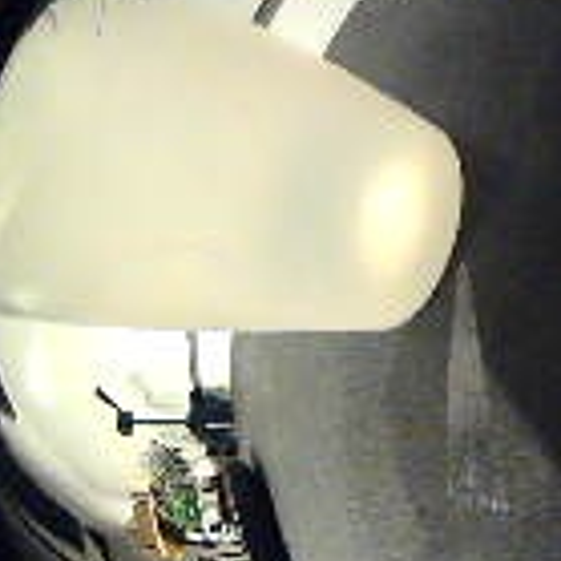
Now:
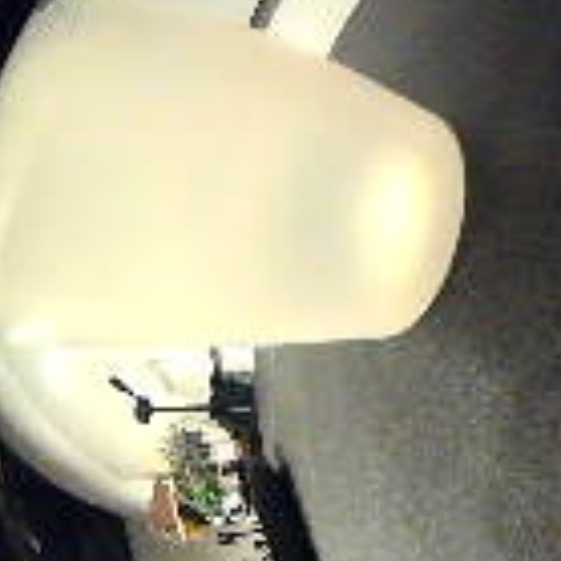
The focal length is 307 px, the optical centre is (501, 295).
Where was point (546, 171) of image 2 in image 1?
on the gripper
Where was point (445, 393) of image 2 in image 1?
[337, 362]
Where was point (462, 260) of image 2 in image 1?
on the gripper
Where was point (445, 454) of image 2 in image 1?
[336, 398]
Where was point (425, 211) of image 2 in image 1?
on the gripper
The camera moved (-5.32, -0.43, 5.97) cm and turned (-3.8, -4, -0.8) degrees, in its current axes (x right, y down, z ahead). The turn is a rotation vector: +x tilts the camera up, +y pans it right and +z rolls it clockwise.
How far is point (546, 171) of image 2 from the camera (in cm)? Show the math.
In image 1: it moves with the camera, so can't triangulate
Depth by eye ≈ 6.2 cm
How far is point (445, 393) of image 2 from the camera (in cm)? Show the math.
In image 1: (337, 362)
Lens distortion: too large to triangulate
Depth by eye ≈ 7.8 cm
